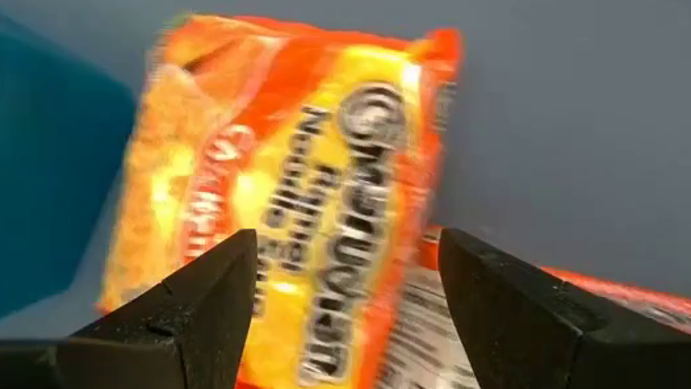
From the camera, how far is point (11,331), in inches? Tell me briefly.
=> 8.4 in, roughly.
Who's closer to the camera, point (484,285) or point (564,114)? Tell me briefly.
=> Point (484,285) sits closer.
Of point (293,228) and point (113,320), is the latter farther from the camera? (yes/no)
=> No.
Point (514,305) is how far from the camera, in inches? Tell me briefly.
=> Maybe 3.0 in.
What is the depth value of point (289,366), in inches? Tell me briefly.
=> It's roughly 5.1 in from the lens.
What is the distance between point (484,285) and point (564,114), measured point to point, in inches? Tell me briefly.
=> They're about 3.3 in apart.
